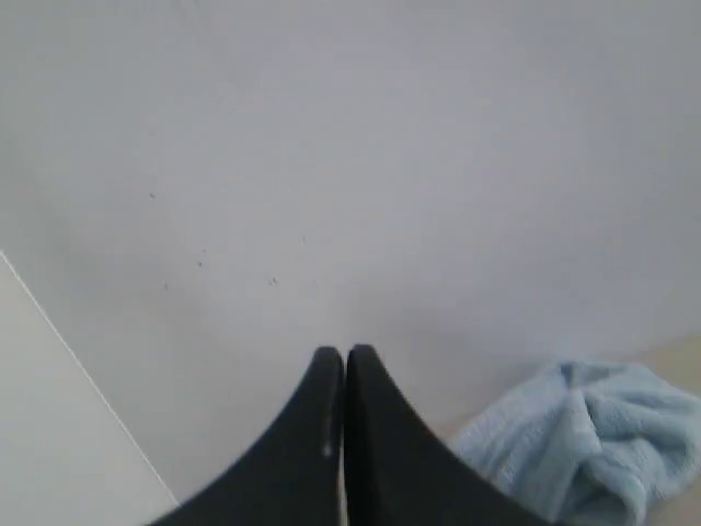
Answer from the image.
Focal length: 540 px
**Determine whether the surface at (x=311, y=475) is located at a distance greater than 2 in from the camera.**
yes

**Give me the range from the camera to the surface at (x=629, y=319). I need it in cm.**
around 64.4 cm

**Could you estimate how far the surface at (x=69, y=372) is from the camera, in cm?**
around 109.2 cm

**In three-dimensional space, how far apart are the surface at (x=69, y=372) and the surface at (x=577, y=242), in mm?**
around 980 mm

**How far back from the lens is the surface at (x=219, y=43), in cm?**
around 74.6 cm

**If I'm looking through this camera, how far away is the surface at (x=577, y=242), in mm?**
around 639 mm

